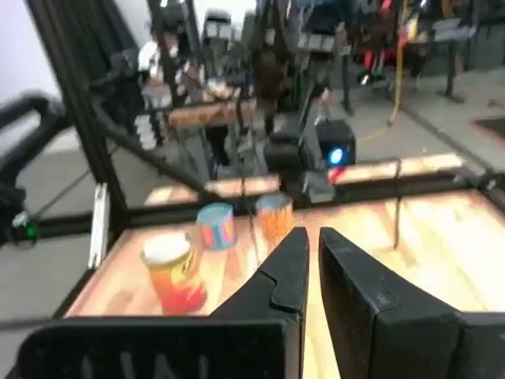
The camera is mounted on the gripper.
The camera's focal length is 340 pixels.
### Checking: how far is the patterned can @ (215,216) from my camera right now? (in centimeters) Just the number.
61.3

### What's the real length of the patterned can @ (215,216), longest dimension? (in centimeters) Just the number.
8.8

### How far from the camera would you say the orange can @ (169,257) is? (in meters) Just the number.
0.444

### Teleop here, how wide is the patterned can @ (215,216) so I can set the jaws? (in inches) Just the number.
2.3

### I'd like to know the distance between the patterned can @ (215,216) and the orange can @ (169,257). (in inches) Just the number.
6.9

